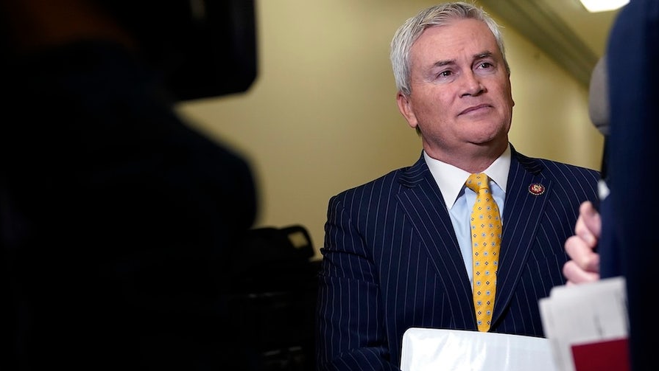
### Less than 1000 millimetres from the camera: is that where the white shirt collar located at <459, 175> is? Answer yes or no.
no

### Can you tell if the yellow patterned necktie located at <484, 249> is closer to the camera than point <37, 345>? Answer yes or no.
no

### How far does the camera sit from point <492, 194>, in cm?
202.0 centimetres

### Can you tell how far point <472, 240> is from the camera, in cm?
195.7 centimetres

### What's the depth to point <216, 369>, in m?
1.145 metres

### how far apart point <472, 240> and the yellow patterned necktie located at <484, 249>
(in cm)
2.8 centimetres

